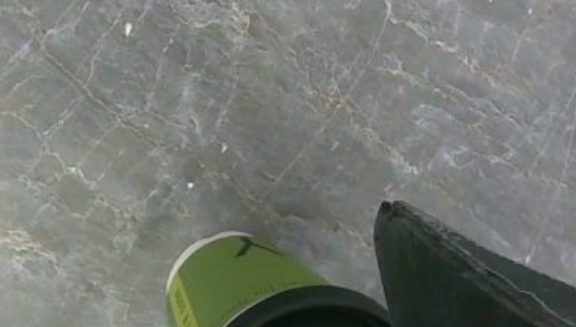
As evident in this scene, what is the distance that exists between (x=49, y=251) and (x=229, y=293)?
100 millimetres

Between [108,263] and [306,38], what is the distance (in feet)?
0.47

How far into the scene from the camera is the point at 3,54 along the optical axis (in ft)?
0.92

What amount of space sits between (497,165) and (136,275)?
0.20m

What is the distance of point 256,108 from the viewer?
1.083ft

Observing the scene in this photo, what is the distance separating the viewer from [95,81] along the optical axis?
0.978ft

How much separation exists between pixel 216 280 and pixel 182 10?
122 millimetres

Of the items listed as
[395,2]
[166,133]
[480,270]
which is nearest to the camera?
[480,270]

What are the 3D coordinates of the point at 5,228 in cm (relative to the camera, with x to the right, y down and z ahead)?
(-12.9, 3.0, 29.8)

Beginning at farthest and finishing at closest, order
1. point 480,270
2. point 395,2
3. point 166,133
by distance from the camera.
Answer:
point 395,2, point 166,133, point 480,270

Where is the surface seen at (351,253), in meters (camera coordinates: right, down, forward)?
(0.032, 0.047, 0.370)

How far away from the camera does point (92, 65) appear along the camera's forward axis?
0.30m

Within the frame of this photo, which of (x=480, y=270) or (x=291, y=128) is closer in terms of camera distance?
(x=480, y=270)

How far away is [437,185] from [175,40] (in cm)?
16.3

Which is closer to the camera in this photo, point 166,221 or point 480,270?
point 480,270

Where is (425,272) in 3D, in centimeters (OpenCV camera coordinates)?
(2.3, 1.9, 12.4)

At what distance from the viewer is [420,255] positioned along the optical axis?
0.13 m

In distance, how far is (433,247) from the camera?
0.12 m

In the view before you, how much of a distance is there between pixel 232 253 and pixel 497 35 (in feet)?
0.60

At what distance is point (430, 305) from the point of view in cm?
12.2

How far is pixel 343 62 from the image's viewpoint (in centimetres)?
34.2

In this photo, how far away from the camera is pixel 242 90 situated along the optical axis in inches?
12.81
